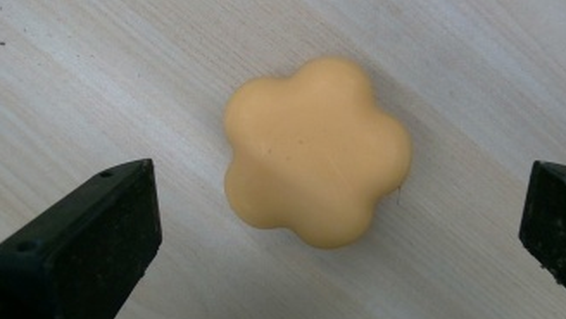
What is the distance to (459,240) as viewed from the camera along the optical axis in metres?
0.150

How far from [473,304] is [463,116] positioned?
0.256 ft

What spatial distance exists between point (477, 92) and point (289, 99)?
3.11 inches

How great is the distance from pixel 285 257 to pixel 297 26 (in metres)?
0.095

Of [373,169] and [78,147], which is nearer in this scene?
[373,169]

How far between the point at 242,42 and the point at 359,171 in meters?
0.073

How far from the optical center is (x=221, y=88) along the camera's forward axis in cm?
15.3

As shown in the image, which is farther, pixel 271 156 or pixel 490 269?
pixel 490 269

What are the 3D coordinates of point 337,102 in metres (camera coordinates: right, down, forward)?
(0.017, -0.018, 0.117)

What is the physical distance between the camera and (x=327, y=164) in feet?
0.385

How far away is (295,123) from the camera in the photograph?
118 millimetres

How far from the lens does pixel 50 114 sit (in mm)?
162

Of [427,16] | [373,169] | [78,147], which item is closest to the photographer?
[373,169]

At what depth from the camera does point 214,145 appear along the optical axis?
0.512ft

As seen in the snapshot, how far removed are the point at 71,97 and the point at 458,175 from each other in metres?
0.162

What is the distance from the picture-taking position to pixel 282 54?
14.9 cm

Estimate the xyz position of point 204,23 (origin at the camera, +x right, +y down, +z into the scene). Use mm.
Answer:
(-31, -55, 151)

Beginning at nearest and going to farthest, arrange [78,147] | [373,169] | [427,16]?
[373,169]
[427,16]
[78,147]

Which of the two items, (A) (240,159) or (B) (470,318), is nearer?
(A) (240,159)

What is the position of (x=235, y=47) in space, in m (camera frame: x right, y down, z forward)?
(-0.019, -0.045, 0.151)

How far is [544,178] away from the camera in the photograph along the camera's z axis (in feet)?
0.262

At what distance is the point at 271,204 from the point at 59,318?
0.223 ft

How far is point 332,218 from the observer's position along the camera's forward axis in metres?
0.119
